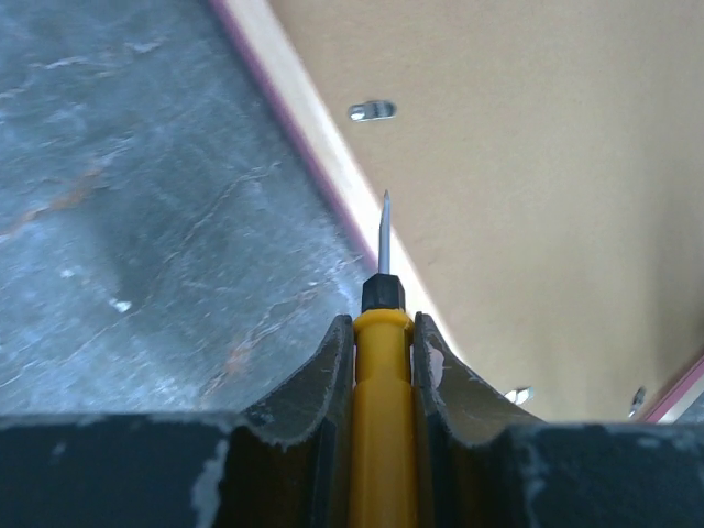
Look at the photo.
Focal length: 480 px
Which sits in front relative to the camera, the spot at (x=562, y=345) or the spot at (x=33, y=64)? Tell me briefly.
The spot at (x=33, y=64) is closer.
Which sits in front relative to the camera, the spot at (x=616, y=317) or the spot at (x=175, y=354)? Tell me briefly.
The spot at (x=175, y=354) is closer.
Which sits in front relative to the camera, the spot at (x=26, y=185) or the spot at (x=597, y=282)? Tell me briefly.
The spot at (x=26, y=185) is closer.
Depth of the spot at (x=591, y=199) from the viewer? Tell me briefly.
I'd say 290 mm.
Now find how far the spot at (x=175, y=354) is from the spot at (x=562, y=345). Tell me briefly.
Best guess: 233 mm.
